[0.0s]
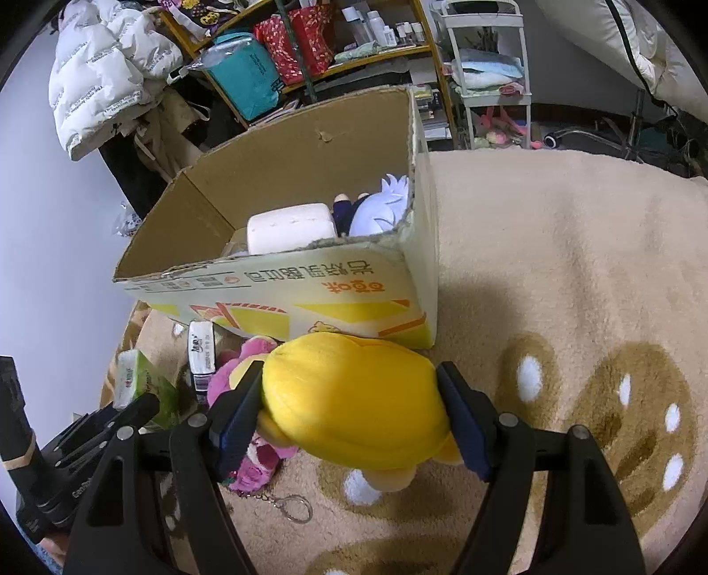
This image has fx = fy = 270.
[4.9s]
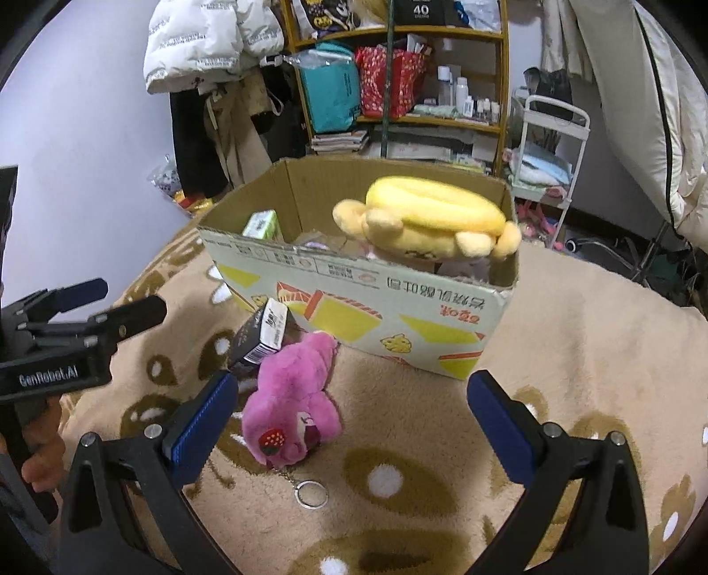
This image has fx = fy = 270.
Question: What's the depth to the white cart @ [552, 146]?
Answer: approx. 0.655m

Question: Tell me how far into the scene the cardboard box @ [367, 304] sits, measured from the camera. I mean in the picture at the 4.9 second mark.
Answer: approx. 0.180m

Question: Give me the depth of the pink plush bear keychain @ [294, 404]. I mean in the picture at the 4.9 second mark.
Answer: approx. 0.176m

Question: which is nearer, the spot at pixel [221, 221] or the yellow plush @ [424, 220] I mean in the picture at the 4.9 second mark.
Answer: the yellow plush @ [424, 220]

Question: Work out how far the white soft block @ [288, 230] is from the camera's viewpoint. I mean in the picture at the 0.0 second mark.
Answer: approx. 0.147m

